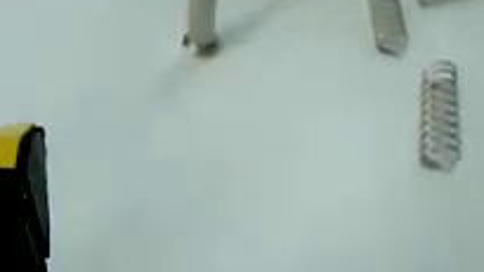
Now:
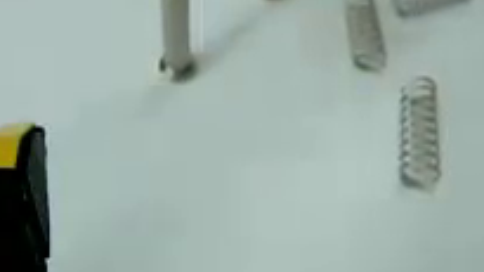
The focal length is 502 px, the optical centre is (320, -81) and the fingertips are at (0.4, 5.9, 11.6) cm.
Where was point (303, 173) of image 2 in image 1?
[323, 153]
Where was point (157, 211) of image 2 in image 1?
[174, 189]
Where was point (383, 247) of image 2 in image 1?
[400, 227]
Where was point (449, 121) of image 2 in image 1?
[469, 106]
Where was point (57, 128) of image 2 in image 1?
[61, 124]
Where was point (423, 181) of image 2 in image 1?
[442, 162]
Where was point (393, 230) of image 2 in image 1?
[408, 214]
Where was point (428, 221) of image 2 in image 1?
[444, 204]
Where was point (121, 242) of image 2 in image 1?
[133, 225]
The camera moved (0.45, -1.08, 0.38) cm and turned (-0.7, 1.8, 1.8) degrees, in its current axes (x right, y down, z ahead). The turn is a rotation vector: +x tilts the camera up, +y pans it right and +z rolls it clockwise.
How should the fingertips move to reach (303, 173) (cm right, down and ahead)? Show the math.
Match in image 1: (323, 153)
Lens distortion: too large to triangulate
Depth ≈ 17.7 cm
Right of the camera ≈ -0.7 cm
Down from the camera ≈ 9.9 cm
Offset = (right, down, depth) − fingertips = (-0.7, 9.9, 17.7) − (0.4, 5.9, 11.6) = (-1.1, 4.0, 6.1) cm
Between the fingers? no
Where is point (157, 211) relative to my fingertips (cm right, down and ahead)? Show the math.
Match in image 1: (174, 189)
Lens distortion: too large to triangulate
Depth ≈ 14.9 cm
Right of the camera ≈ -5.8 cm
Down from the camera ≈ 10.3 cm
Offset = (right, down, depth) − fingertips = (-5.8, 10.3, 14.9) − (0.4, 5.9, 11.6) = (-6.2, 4.4, 3.3) cm
Between the fingers? no
